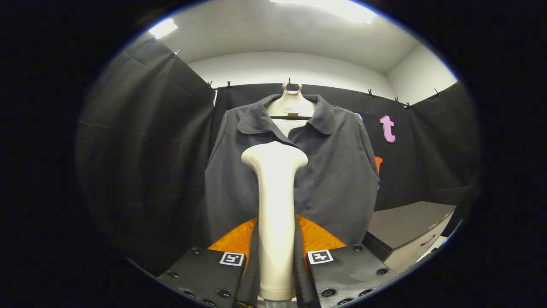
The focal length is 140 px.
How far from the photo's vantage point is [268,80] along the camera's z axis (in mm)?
1446

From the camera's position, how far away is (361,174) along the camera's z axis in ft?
0.999

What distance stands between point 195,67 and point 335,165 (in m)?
2.849

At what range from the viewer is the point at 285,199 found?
0.132 meters

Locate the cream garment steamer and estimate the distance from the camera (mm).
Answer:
(276, 205), 125 mm

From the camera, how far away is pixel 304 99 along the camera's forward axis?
0.396 meters

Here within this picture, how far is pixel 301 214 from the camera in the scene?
294mm

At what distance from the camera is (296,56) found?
158.8 centimetres

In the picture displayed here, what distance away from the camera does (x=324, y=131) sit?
0.319 metres

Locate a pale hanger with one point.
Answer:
(291, 102)

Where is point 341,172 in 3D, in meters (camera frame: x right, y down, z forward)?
(0.154, 0.035, 0.312)

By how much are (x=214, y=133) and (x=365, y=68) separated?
2702mm

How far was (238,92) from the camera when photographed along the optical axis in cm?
114.8

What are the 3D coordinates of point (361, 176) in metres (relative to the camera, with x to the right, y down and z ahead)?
(0.209, 0.050, 0.302)

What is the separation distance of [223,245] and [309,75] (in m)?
2.010

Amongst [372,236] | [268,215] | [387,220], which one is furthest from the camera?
[387,220]

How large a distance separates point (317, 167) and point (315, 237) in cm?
23.8

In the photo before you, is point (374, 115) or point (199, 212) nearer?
point (199, 212)
